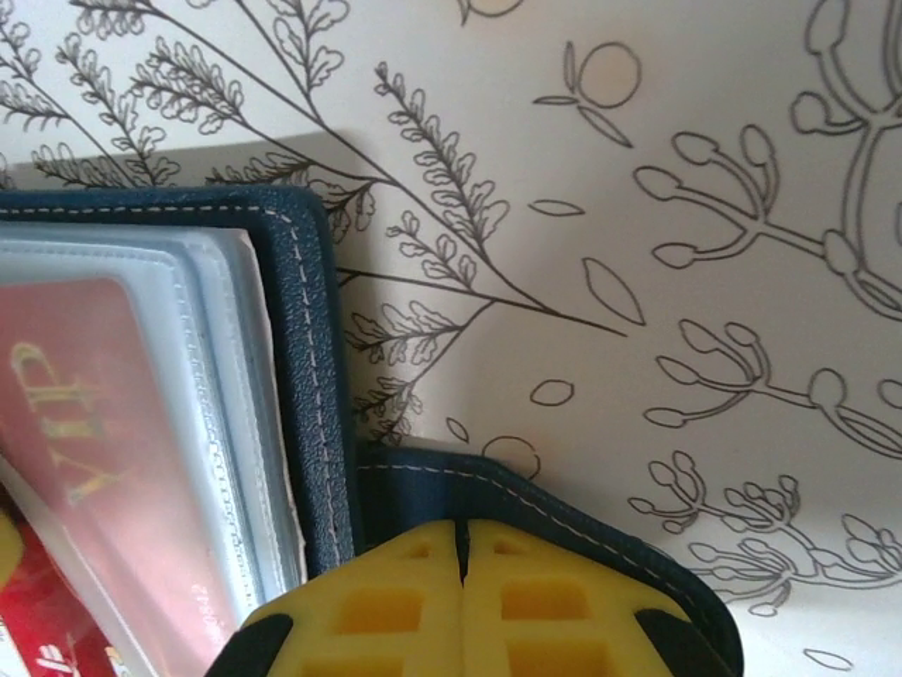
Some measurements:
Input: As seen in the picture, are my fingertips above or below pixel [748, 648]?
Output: above
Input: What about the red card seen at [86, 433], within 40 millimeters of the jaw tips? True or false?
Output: false
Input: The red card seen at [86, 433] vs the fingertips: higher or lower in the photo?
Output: higher
